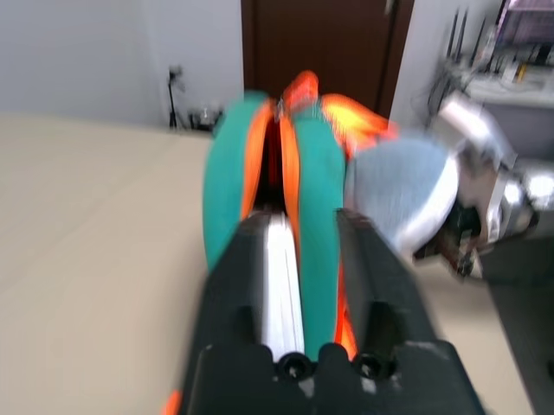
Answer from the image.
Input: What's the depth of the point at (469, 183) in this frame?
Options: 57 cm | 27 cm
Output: 27 cm
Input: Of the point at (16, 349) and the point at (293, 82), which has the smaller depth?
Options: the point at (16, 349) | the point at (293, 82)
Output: the point at (16, 349)
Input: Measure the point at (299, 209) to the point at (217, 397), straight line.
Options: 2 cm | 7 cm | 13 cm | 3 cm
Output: 13 cm
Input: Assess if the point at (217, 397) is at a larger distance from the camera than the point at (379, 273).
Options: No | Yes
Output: No
